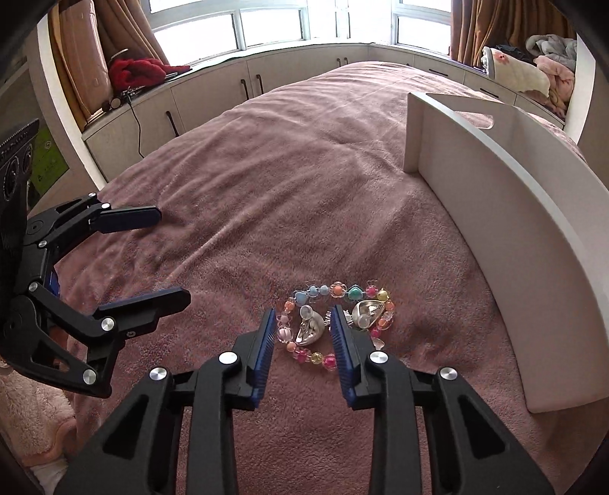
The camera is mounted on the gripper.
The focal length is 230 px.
**Check: point 295,366 nearer than 290 mm to camera? (yes/no)**
Yes.

**depth from camera for point 228,91
Give it in millimetres. Digits only.**
751

**Please compare point 369,344 and point 236,305 and say which is nearer to the camera.**
point 369,344

**Is it the case that point 420,77 lies farther from the camera than point 412,179? (yes/no)**
Yes.

**How far is point 369,344 located from point 228,91? Give it in millimetres. Digits only.**
1018

**Give the 3D distance separating point 233,102 and point 295,366. Give it in millimetres. Digits only.**
1013

